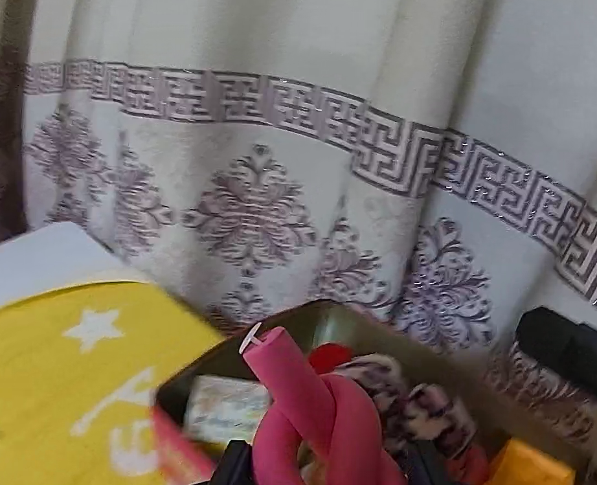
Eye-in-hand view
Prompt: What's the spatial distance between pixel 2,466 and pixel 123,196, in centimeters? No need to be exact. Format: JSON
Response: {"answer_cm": 28}

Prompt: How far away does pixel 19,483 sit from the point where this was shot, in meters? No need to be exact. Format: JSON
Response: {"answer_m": 0.17}

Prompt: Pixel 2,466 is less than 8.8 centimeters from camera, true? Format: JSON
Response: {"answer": false}

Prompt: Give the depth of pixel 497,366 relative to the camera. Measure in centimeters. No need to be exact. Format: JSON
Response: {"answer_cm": 25}

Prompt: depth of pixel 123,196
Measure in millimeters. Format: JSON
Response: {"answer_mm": 392}

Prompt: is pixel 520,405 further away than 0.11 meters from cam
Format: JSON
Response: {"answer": true}

